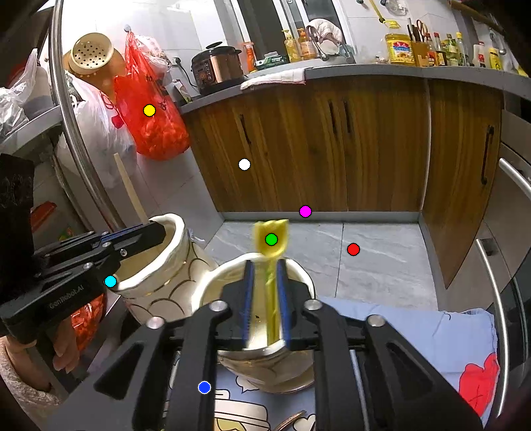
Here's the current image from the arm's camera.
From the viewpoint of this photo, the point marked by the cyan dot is 112 millimeters away.
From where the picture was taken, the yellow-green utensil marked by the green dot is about 130 millimeters away.
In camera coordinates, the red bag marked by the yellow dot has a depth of 663 millimeters.
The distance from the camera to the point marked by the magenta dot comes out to 1104 millimeters.
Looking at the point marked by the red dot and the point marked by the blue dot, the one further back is the point marked by the red dot.
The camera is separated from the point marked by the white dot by 1030 millimeters.
